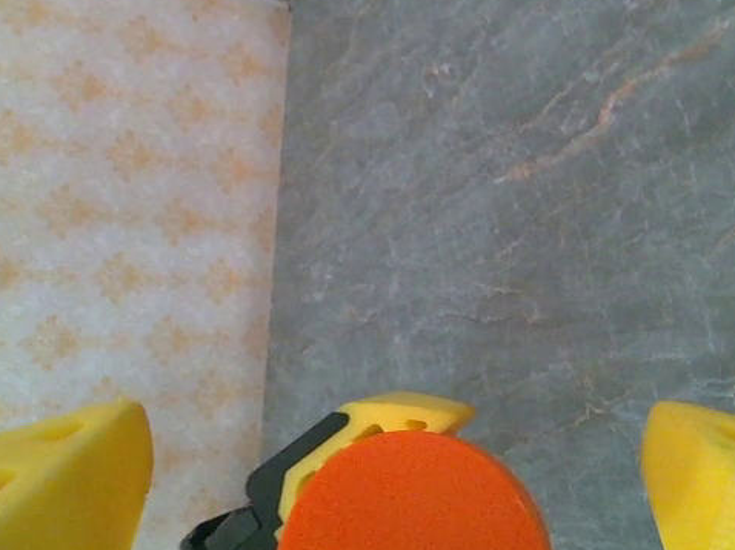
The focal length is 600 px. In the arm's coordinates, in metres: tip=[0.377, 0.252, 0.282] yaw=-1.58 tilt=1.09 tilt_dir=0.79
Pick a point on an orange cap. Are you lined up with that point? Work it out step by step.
Orange cap: at (411, 503)
Where the gripper would land if it went straight down: right of the picture
Error right in the picture ~ -0.013 m
Error up in the picture ~ -0.015 m
Picture right, in the arm's axes = (cos(yaw), sin(yaw)) = (cos(-1.58), sin(-1.58)) = (-0.009, -1.000)
Picture up, in the arm's axes = (-sin(yaw), cos(yaw)) = (1.000, -0.009)
Move = error right * picture right + error up * picture up = -0.013 * (-0.009, -1.000) + (-0.015) * (1.000, -0.009) = (-0.015, 0.013) m
New position = tip + move = (0.377, 0.252) + (-0.015, 0.013) = (0.362, 0.265) m
Distance to move = sqrt((-0.015)**2 + 0.013**2) = 0.01985 m
Lined up (within 0.02 m)? 0.01985 < 0.02, so yes
